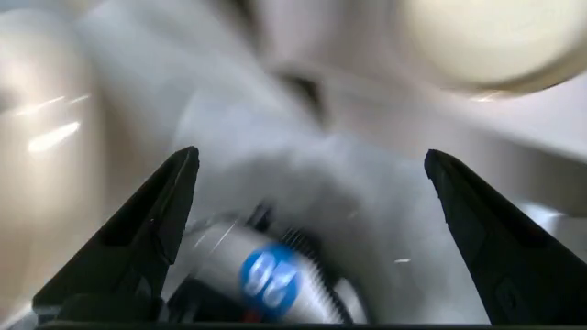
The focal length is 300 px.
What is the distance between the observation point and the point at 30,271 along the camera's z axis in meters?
0.623

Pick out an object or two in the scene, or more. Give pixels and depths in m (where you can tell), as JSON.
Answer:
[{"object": "bowl", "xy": [38, 92]}, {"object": "plate", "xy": [486, 41], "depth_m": 0.244}]

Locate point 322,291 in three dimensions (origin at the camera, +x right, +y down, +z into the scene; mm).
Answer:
(48, 199, 463)

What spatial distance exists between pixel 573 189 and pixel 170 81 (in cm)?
80.5

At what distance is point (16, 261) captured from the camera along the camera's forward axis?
58.9 cm

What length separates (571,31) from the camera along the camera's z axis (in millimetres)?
223

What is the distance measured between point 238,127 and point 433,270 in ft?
1.861

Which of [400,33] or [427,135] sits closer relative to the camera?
[400,33]

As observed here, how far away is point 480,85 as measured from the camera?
24.9 cm

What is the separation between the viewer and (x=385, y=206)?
66.0 cm

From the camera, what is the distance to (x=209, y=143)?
0.816 m

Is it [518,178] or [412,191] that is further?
[412,191]

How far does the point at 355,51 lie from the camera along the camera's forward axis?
28.9cm

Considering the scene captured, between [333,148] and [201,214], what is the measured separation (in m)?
0.400

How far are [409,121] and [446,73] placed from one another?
27.1cm

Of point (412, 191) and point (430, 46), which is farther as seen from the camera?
point (412, 191)

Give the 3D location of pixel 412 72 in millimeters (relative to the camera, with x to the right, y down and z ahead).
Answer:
(109, -82, 270)

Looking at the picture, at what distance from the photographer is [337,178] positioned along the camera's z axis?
0.698 m
